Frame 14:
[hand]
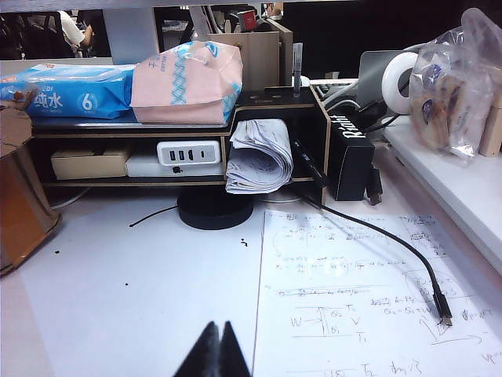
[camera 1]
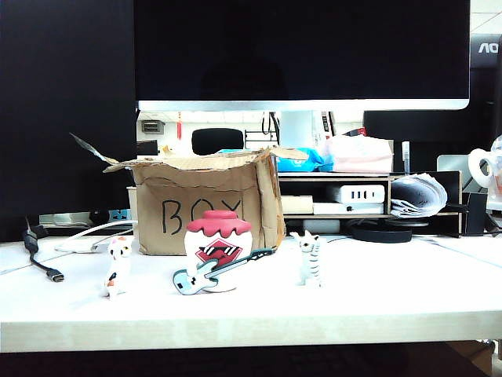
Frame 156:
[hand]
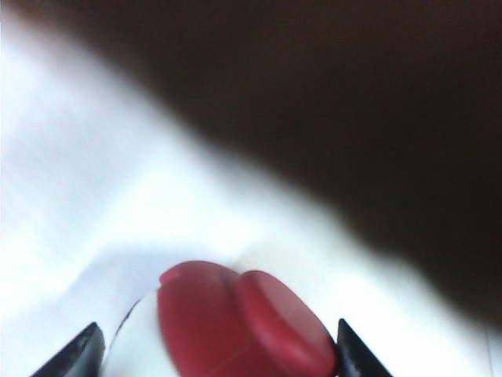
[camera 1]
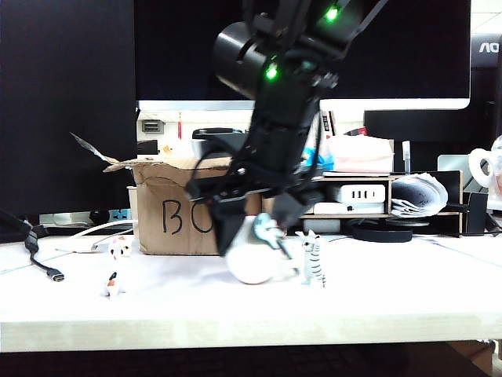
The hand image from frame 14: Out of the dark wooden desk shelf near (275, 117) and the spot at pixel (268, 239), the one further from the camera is the dark wooden desk shelf near (275, 117).
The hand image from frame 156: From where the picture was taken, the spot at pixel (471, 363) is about 14.4 centimeters away.
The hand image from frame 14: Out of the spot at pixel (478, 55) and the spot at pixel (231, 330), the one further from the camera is the spot at pixel (478, 55).
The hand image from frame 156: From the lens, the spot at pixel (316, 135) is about 14.7 centimeters away.
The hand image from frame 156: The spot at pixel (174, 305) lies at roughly 8.9 centimeters from the camera.
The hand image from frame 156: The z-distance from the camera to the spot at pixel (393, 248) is 14.5 centimeters.
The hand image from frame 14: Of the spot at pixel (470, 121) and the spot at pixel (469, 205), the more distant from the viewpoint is the spot at pixel (470, 121).
